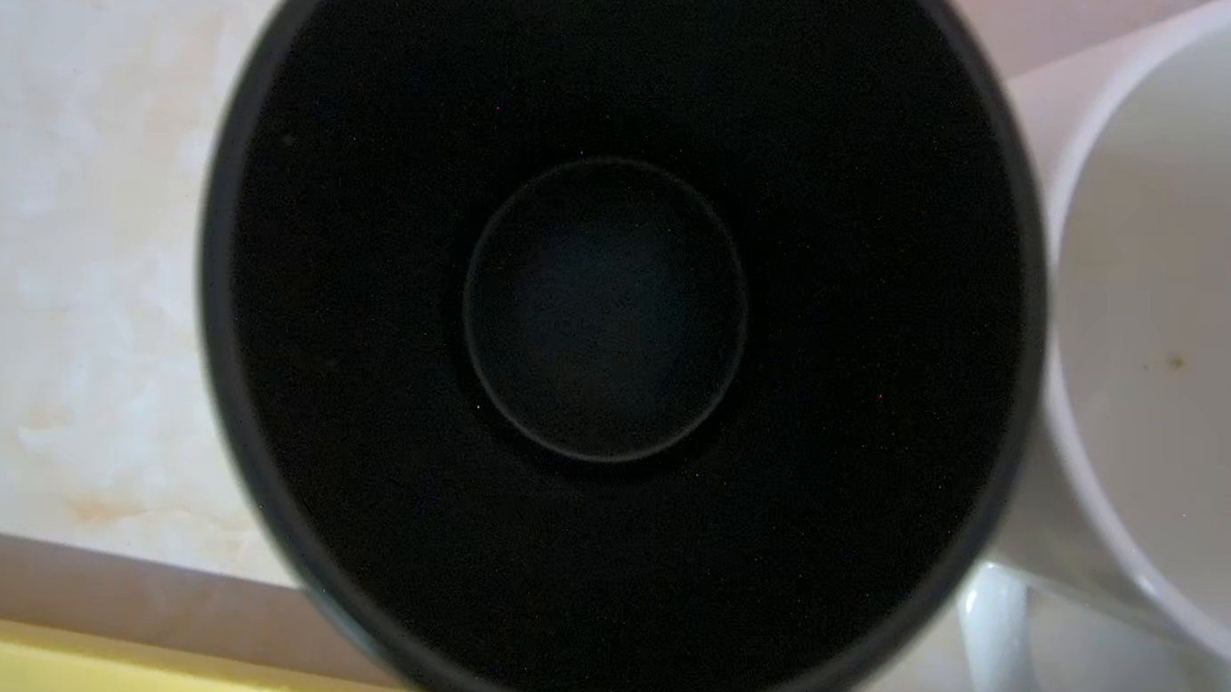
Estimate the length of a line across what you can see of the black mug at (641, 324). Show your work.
Physical size ≈ 8.3 cm
Endpoints: (203, 324), (1044, 324)
Apparent size = 1044 - 203 = 841 px
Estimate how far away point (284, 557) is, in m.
0.053
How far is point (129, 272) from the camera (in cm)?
15.2
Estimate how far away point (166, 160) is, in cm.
15.5
